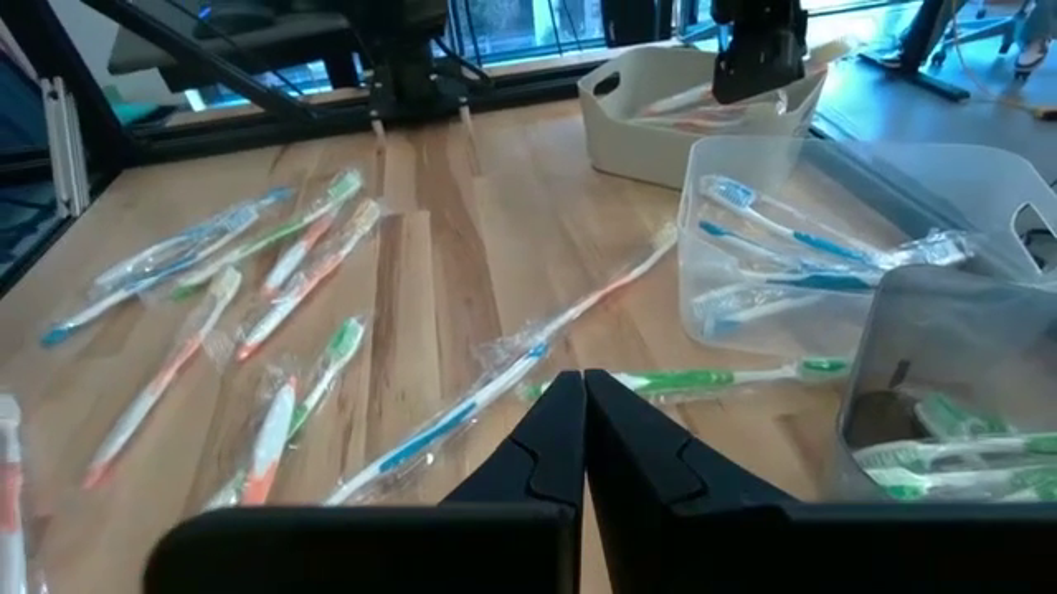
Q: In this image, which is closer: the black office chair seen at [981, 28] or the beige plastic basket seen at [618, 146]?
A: The beige plastic basket
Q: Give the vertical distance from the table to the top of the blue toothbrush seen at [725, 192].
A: 6.0 centimeters
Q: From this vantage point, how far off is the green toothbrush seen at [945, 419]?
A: 26.2 centimeters
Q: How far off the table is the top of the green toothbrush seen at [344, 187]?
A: 2.0 centimeters
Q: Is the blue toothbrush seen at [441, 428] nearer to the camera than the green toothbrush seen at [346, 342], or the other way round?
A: The blue toothbrush
